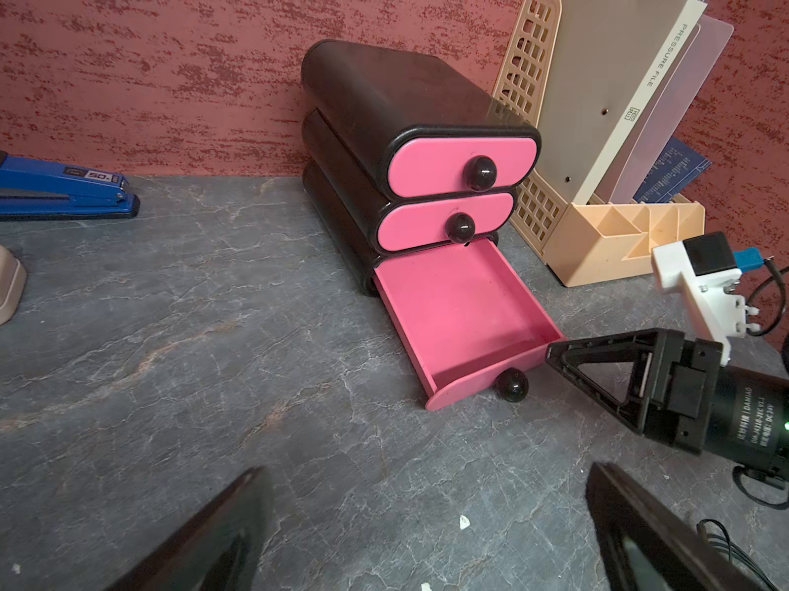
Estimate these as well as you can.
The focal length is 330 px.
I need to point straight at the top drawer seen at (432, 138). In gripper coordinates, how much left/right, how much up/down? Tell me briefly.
The gripper should go 0.2 cm right and 7.0 cm up.
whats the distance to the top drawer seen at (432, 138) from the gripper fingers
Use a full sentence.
The top drawer seen at (432, 138) lies roughly 24.7 cm from the fingertips.
